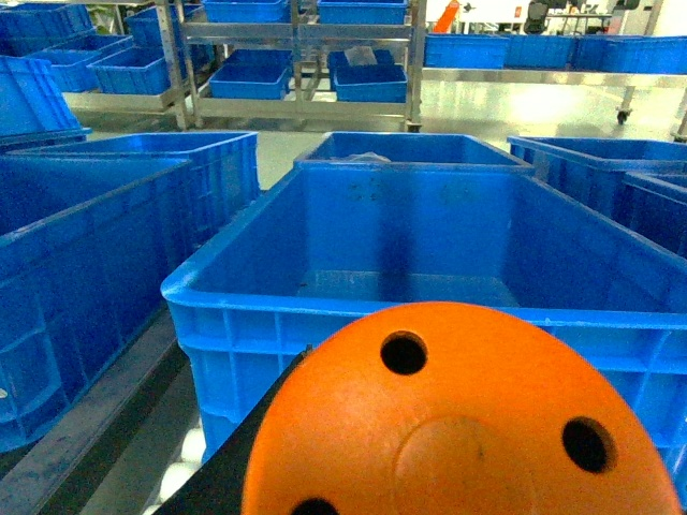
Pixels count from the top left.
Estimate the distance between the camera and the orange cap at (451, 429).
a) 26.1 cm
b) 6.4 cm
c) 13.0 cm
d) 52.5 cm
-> b)
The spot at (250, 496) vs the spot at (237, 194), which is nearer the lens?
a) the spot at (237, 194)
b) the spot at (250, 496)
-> b)
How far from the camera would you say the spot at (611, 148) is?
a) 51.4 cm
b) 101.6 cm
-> b)
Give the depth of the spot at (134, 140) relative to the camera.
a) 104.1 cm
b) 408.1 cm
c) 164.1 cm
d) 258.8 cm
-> a)
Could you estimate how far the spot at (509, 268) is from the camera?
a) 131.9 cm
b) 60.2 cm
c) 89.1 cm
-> b)
